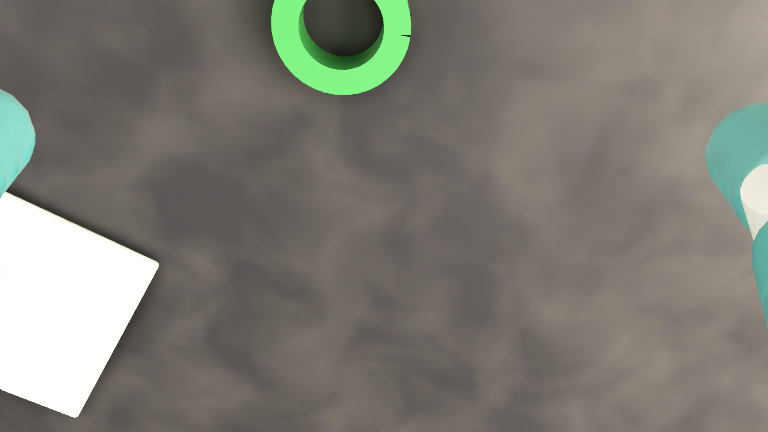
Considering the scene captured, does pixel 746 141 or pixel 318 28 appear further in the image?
pixel 318 28

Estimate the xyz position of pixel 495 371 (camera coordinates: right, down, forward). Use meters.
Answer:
(0.060, 0.084, 0.353)

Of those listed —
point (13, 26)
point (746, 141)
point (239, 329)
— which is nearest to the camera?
point (746, 141)

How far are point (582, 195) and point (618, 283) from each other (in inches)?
2.19

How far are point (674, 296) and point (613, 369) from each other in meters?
0.053

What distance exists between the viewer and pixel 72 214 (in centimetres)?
30.3

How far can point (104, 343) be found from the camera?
334mm

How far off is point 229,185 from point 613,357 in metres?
0.218

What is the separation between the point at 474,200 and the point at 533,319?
78mm

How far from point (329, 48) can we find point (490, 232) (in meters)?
0.114

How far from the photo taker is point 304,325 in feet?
1.104

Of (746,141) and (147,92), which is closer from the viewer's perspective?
(746,141)

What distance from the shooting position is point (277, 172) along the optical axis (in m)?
0.293

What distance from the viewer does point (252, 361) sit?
348mm

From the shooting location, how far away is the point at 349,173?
29.3cm

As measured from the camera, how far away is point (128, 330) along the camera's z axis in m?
0.338

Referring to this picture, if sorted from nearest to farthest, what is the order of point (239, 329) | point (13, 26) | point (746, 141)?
point (746, 141), point (13, 26), point (239, 329)

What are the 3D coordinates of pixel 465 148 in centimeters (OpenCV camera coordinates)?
(3.6, -3.0, 28.8)

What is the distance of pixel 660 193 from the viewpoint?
299 millimetres

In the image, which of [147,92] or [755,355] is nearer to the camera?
[147,92]

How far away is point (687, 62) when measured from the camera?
26.9 centimetres

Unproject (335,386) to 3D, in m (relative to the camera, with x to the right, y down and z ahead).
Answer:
(-0.027, 0.093, 0.358)
